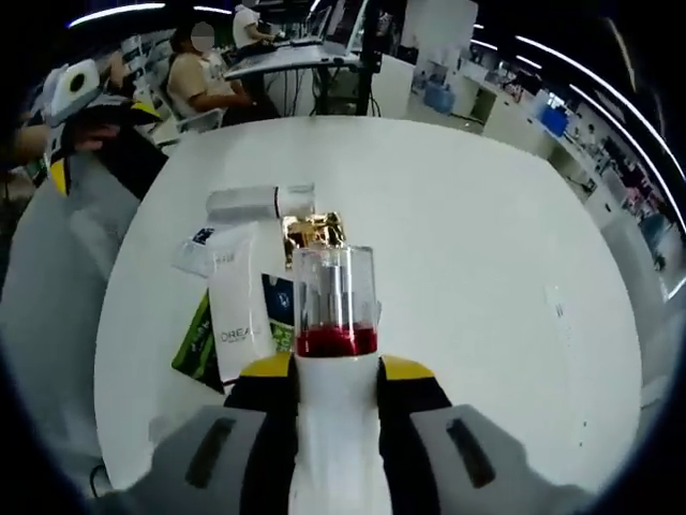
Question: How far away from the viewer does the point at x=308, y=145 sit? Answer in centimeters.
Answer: I'd say 33.3 centimeters.

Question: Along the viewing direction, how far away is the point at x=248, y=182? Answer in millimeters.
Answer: Depth: 273 millimeters.

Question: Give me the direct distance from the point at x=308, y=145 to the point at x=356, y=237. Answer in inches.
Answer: About 8.0 inches, straight-line.

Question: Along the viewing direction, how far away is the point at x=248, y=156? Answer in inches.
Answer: It's about 12.3 inches away.

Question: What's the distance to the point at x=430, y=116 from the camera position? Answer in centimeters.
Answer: It's roughly 240.7 centimeters from the lens.

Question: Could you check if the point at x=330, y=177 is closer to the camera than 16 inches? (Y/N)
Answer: Y

